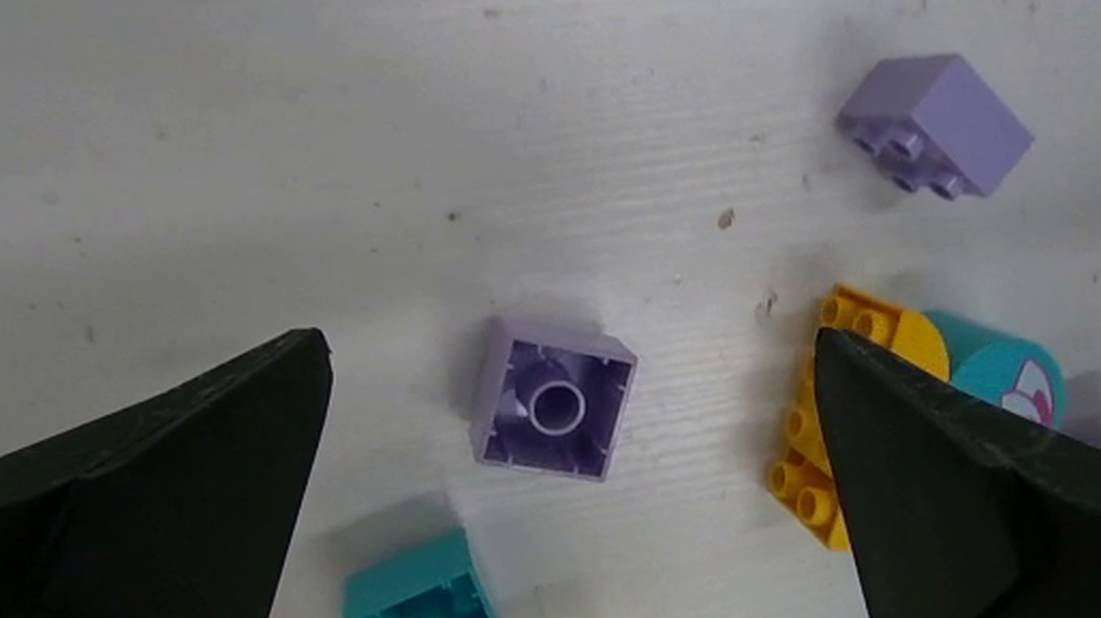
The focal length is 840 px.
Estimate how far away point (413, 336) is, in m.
0.204
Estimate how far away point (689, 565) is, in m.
0.235
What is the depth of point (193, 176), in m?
0.186
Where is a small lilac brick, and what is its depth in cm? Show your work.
Pixel: (552, 383)
Edges: (539, 469), (566, 330)
Size in the image = sqrt((566 - 539)^2 + (469 - 330)^2) = 142 px
Real size ≈ 3.3 cm
Depth = focal length * real size / size in the image = 840 * 3.3 / 142 = 19.5 cm
